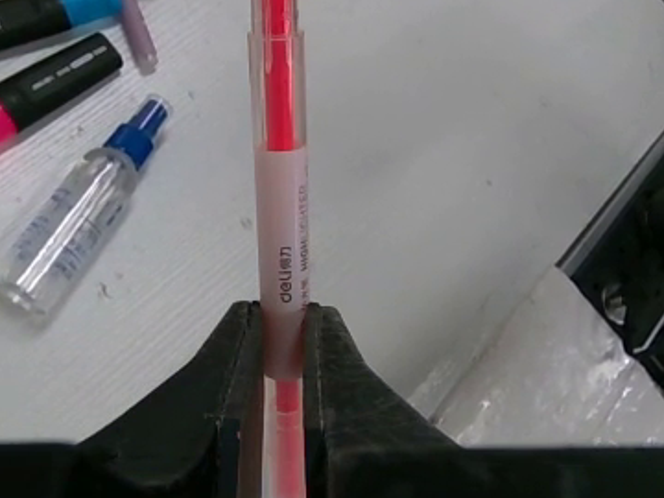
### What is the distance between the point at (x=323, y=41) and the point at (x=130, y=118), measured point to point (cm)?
~14.9 centimeters

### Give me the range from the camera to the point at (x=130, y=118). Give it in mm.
~382 millimeters

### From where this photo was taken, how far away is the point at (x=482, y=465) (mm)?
~34 millimeters

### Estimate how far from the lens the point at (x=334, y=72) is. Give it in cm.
~46.6 centimeters

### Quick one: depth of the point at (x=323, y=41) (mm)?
~469 millimeters

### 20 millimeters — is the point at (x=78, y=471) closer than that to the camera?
no

